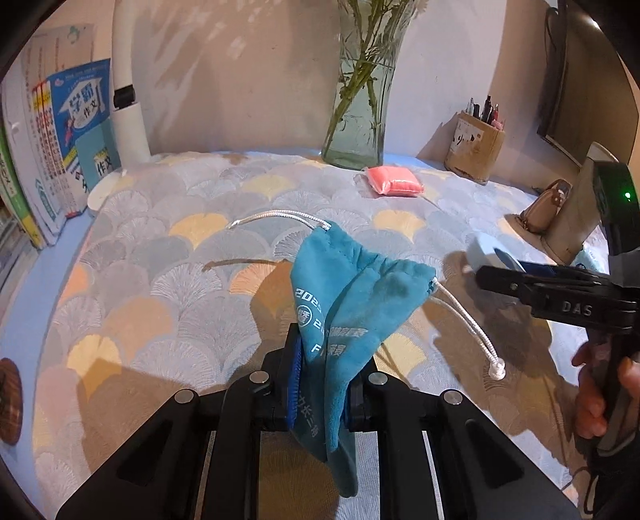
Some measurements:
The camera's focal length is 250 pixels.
How far from the camera would you say the limp pouch near (344, 304) is, in inches? Write 'not visible' for anything that's not in the picture. -> Approx. 4.6 in
Pixel (388, 128): more than 30 in from the lens or not? (yes/no) -> No
